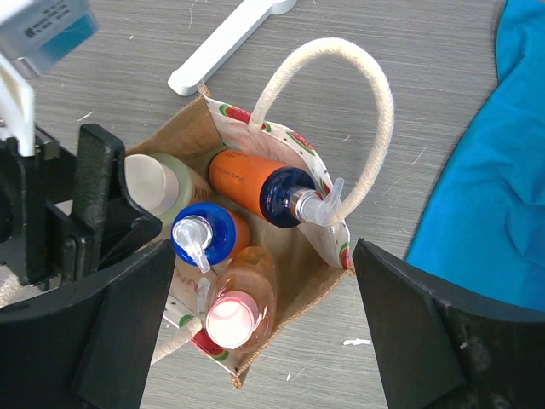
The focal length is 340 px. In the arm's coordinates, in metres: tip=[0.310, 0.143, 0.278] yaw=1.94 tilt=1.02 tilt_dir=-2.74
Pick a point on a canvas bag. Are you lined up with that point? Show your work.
Canvas bag: at (311, 255)
Spot straight below the gripper: (278, 253)
Offset right in the image ≈ 0.039 m
Offset up in the image ≈ -0.001 m
Image right, in the arm's axes = (cos(yaw), sin(yaw)) = (cos(1.94), sin(1.94)) = (-0.361, 0.933)
Image up, in the arm's axes = (-sin(yaw), cos(yaw)) = (-0.933, -0.361)
Move = offset right × image right + offset up × image up = 0.039 × (-0.361, 0.933) + (-0.001) × (-0.933, -0.361) = (-0.013, 0.037) m
Goal = tip + move = (0.310, 0.143) + (-0.013, 0.037) = (0.297, 0.180) m
Distance to move = √((-0.013)² + 0.037²) = 0.039 m
Lined up (within 0.02 m)? 0.039 ≥ 0.02, so no
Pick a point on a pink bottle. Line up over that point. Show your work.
Pink bottle: at (241, 314)
Spot straight below the gripper: (278, 253)
Offset right in the image ≈ -0.018 m
Offset up in the image ≈ -0.039 m
Image right, in the arm's axes = (cos(yaw), sin(yaw)) = (cos(1.94), sin(1.94)) = (-0.361, 0.933)
Image up, in the arm's axes = (-sin(yaw), cos(yaw)) = (-0.933, -0.361)
Move = offset right × image right + offset up × image up = -0.018 × (-0.361, 0.933) + (-0.039) × (-0.933, -0.361) = (0.043, -0.003) m
Goal = tip + move = (0.310, 0.143) + (0.043, -0.003) = (0.353, 0.140) m
Distance to move = √(0.043² + (-0.003)²) = 0.043 m
Lined up before the move (within 0.02 m)? 0.043 ≥ 0.02, so no
